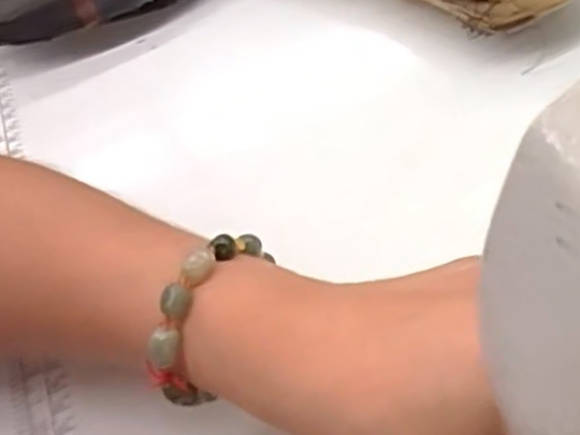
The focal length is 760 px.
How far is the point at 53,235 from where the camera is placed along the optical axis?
0.288m

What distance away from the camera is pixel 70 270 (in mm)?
281

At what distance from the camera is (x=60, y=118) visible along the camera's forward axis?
46.0cm

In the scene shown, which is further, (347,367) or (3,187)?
(3,187)

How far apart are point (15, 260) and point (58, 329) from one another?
0.098ft

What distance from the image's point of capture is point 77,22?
449mm

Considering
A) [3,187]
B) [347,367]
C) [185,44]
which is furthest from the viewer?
[185,44]

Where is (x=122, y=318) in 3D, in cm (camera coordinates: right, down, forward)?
(-5.7, 3.4, 27.8)

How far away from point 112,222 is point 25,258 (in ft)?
0.104

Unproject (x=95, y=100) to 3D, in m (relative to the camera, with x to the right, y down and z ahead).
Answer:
(-0.115, -0.071, 0.459)

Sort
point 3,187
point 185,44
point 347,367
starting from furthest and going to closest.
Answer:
point 185,44 → point 3,187 → point 347,367

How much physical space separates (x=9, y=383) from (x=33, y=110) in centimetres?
17.5

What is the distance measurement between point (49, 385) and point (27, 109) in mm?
182

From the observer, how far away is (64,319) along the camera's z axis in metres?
0.288

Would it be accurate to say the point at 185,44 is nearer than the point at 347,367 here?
No

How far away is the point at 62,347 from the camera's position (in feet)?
0.994

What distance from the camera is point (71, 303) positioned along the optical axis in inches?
11.07

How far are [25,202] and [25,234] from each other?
18mm

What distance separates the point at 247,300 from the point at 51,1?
27.4 cm

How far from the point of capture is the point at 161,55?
0.459 m

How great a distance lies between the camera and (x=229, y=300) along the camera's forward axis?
0.258 meters

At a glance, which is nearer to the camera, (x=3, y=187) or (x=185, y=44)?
(x=3, y=187)

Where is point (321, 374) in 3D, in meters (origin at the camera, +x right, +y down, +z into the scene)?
(0.010, 0.046, 0.236)
